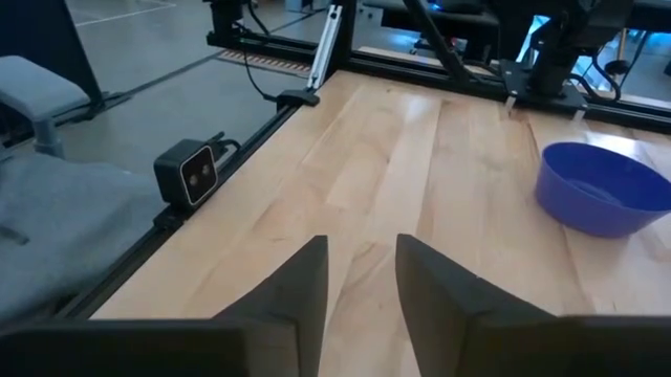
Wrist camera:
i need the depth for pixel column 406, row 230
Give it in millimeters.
311 millimeters, roughly.

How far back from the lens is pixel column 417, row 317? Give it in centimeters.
8.6 centimeters or so.

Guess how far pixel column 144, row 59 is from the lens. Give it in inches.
Looks like 108.9 inches.

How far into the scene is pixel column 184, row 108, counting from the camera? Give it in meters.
I'd say 2.142 meters.

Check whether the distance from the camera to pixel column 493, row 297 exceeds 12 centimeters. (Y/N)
N

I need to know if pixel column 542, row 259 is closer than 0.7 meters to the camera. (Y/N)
Y

